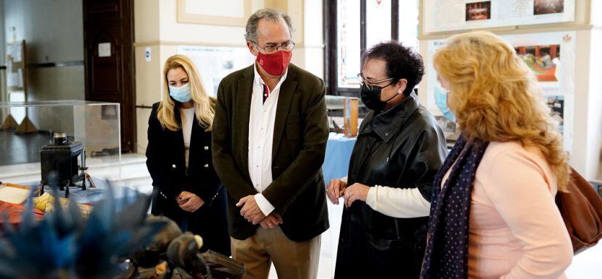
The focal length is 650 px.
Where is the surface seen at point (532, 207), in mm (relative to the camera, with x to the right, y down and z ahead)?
(532, 157, 1498)

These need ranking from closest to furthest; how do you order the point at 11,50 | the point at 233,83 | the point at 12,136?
the point at 233,83 < the point at 12,136 < the point at 11,50

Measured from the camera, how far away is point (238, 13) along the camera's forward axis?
9.43m

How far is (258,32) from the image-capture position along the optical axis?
2.60m

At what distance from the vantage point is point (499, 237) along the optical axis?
1.64 m

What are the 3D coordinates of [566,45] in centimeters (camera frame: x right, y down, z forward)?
(271, -96, 670)

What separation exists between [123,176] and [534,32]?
4.91 meters

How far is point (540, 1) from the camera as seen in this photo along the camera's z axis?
687 cm

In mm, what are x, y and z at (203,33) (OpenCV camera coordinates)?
(-1353, -1472, 9026)

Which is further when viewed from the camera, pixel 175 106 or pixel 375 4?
pixel 375 4

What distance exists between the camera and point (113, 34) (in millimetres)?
9163

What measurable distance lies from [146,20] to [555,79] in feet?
17.1

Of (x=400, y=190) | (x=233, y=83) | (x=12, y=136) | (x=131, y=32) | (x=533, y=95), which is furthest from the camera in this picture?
(x=131, y=32)

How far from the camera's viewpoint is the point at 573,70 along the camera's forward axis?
6.67 meters

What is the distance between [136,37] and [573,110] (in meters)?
5.68

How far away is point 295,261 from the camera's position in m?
2.64

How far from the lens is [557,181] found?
1.61m

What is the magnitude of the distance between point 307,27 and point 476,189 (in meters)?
8.07

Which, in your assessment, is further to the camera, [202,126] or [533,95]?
[202,126]

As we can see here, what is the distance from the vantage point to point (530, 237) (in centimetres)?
152

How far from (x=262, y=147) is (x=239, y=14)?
709cm

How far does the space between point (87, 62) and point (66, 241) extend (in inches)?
372
